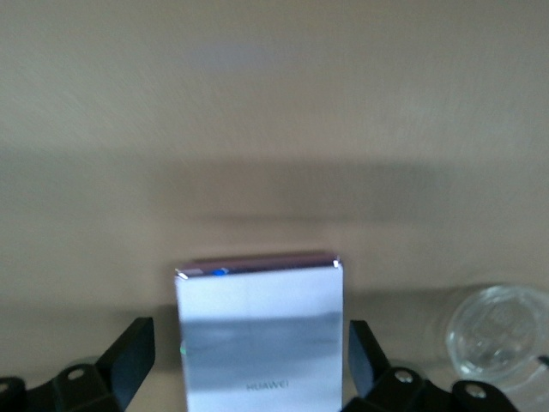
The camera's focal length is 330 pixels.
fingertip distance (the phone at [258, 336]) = 0.3in
